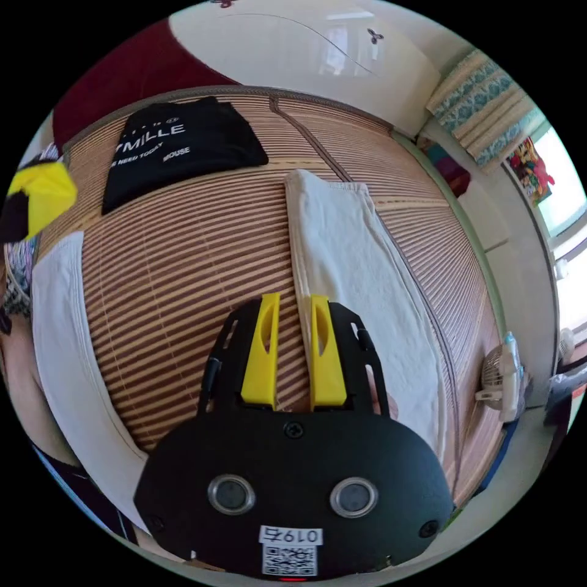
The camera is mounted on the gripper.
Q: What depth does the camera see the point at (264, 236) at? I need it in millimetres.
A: approx. 145 millimetres
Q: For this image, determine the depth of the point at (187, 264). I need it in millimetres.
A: approx. 118 millimetres
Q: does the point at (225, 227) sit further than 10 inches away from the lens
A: no
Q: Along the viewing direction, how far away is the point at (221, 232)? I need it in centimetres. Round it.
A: approx. 13 centimetres
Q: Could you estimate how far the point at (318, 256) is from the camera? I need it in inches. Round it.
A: approx. 6 inches
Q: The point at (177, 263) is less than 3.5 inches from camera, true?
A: no
